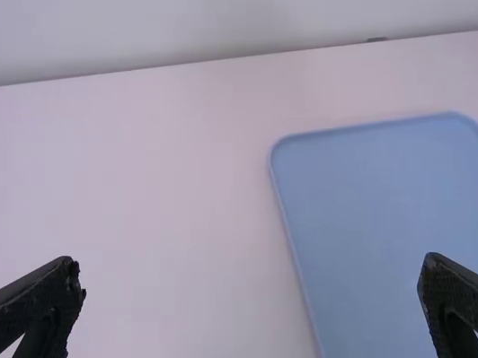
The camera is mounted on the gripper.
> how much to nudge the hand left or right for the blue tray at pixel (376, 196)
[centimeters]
13.8 centimeters right
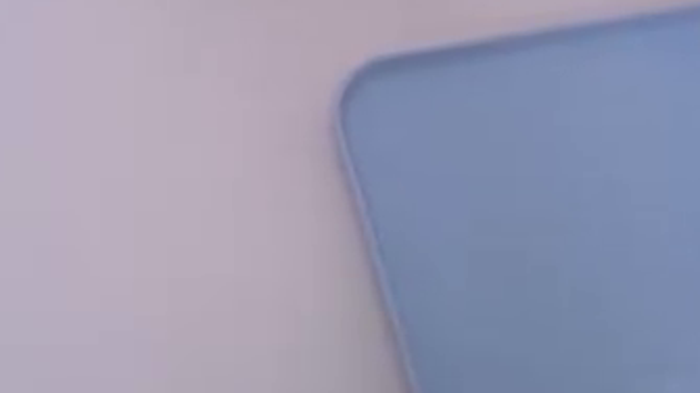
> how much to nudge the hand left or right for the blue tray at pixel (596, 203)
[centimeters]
11.9 centimeters right
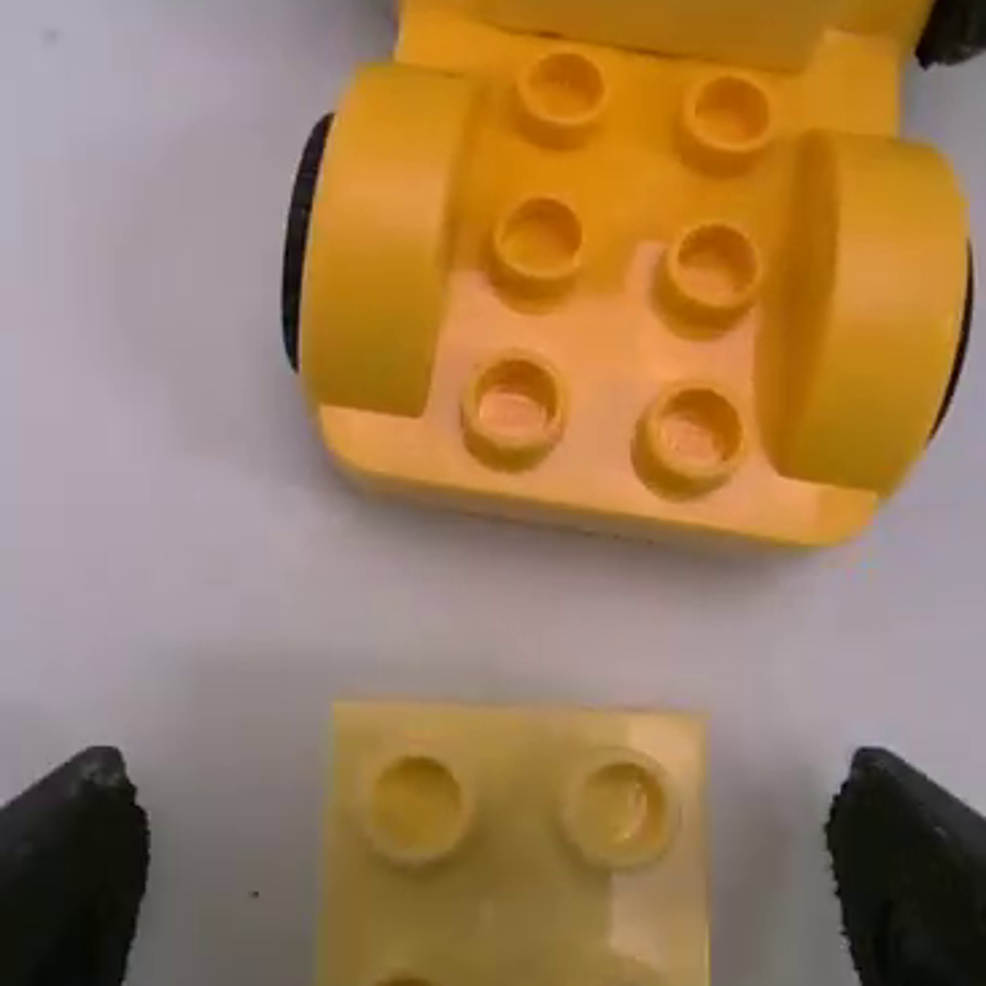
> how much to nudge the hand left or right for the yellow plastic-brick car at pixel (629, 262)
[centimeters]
1.4 centimeters right
